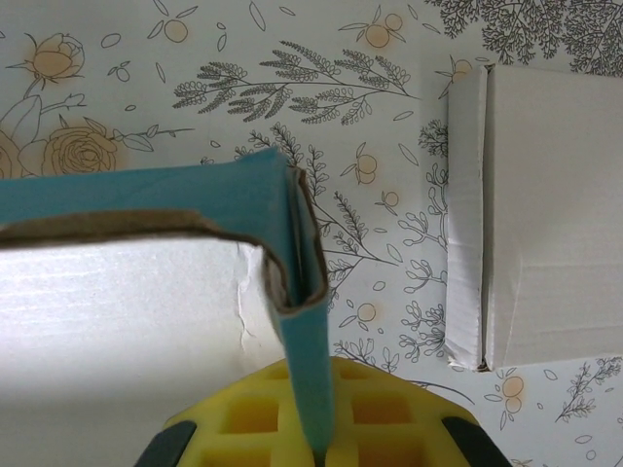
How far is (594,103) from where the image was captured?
6.57 inches

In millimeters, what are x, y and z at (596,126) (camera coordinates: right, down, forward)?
(126, -47, 168)

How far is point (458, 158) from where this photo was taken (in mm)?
175

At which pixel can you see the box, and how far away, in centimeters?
(117, 330), 12.8 centimeters

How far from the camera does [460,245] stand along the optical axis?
0.173 metres

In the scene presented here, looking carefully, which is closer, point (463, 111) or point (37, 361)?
point (37, 361)

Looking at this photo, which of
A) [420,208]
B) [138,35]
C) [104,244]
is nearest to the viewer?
[104,244]

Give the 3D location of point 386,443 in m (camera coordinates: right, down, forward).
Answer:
(0.011, 0.032, 0.058)

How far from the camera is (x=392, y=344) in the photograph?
0.603 ft

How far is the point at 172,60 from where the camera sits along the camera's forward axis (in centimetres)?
15.7

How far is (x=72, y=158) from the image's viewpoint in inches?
5.89

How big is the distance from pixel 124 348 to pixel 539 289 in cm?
16.8

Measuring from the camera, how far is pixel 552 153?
16.3 cm

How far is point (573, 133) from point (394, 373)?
0.136 meters

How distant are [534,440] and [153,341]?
0.205 m

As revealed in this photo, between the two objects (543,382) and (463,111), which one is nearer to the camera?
(463,111)

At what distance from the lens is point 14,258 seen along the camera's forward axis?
118mm

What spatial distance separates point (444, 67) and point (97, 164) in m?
0.164
